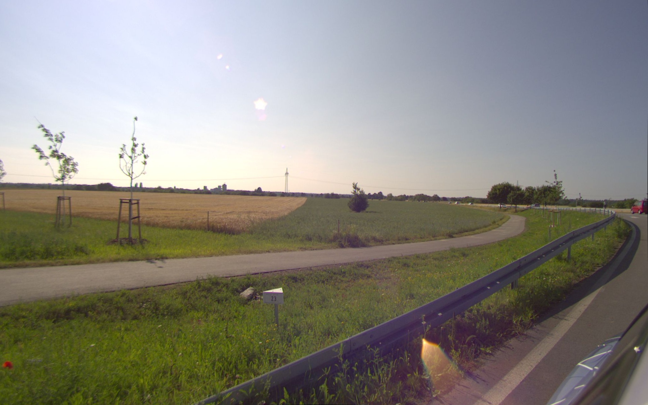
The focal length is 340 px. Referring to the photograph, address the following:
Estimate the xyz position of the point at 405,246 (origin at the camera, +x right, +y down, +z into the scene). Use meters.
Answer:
(4.51, 2.41, 17.57)

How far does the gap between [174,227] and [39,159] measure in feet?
27.8

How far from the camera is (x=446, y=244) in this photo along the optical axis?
19.3 metres

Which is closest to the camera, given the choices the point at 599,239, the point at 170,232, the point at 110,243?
the point at 599,239

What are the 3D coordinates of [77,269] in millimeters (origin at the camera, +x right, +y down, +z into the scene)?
(-5899, 1665, 8143)

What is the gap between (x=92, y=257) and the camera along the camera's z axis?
32.1 ft

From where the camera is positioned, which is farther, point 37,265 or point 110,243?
point 110,243

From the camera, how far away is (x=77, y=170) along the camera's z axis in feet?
68.1

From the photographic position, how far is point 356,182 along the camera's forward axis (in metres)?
76.2

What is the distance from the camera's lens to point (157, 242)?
1380cm

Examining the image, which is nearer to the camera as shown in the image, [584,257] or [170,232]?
[584,257]

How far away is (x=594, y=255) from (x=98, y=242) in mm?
16244

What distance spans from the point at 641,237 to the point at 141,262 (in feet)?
58.0

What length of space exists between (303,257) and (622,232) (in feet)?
41.0

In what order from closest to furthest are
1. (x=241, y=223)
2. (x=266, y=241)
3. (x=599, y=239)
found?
(x=599, y=239) → (x=266, y=241) → (x=241, y=223)

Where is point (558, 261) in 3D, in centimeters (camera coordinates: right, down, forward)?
(572, 143, 802)

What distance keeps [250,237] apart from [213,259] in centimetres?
685

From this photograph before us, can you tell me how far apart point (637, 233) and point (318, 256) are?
1367 centimetres

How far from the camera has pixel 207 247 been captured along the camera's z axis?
12.9 meters

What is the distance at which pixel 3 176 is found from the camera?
29.4 m

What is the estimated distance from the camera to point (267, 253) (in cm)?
1236

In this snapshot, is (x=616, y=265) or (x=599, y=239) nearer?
(x=616, y=265)

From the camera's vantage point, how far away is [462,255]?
15.1 metres
